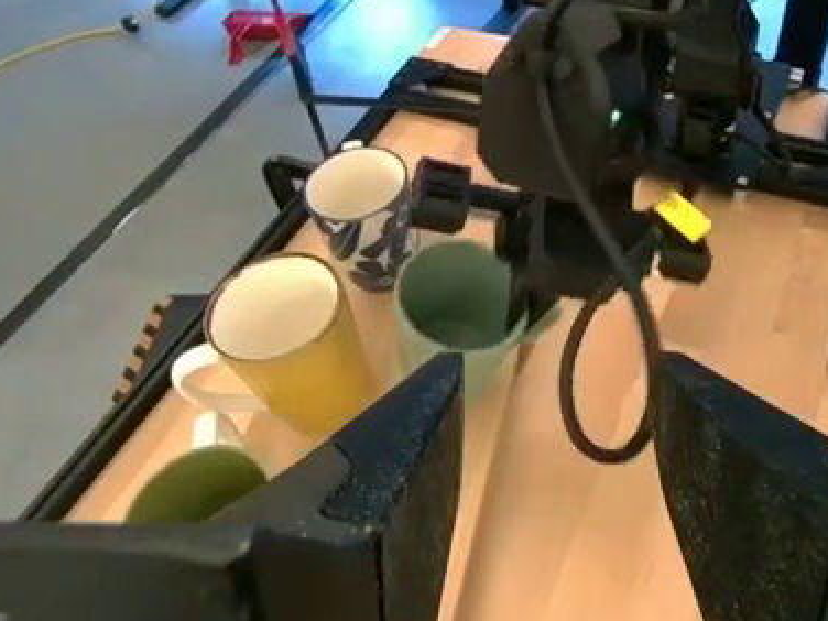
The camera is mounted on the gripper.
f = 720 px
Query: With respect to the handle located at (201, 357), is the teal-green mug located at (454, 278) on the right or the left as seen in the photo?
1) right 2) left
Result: 1) right
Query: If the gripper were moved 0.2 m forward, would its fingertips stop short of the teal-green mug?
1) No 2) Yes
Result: 2) Yes
